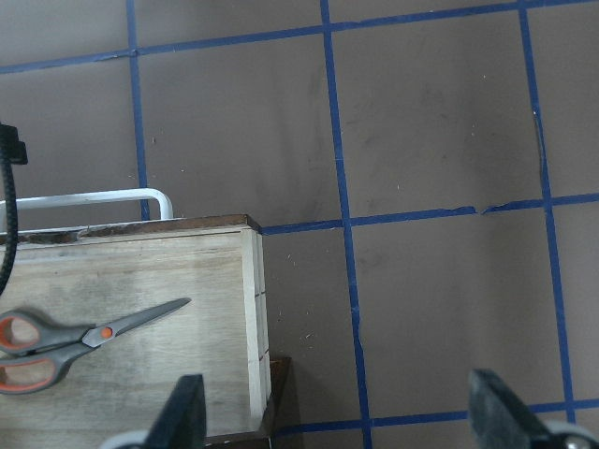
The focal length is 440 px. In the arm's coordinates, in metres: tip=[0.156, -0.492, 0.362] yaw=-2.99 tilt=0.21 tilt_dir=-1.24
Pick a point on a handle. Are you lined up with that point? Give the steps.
Handle: at (28, 374)
Going straight down, the gripper lands at: (326, 303)
Offset right in the image ≈ -0.283 m
Offset up in the image ≈ -0.052 m
Image right, in the arm's axes = (cos(yaw), sin(yaw)) = (cos(-2.99), sin(-2.99)) = (-0.989, -0.151)
Image up, in the arm's axes = (-sin(yaw), cos(yaw)) = (0.151, -0.989)
Move = offset right × image right + offset up × image up = -0.283 × (-0.989, -0.151) + (-0.052) × (0.151, -0.989) = (0.272, 0.094) m
Goal = tip + move = (0.156, -0.492) + (0.272, 0.094) = (0.428, -0.398) m
Distance to move = √(0.272² + 0.094²) = 0.288 m
Lined up (within 0.02 m)? 0.288 ≥ 0.02, so no
